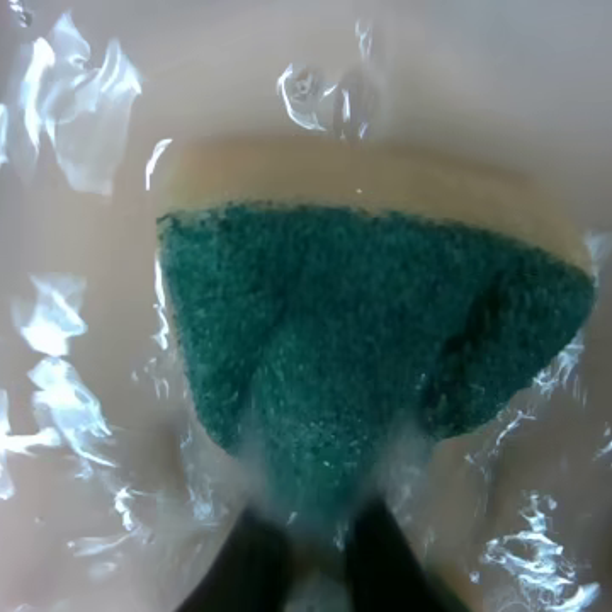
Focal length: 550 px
the green sponge real width: 59 millimeters
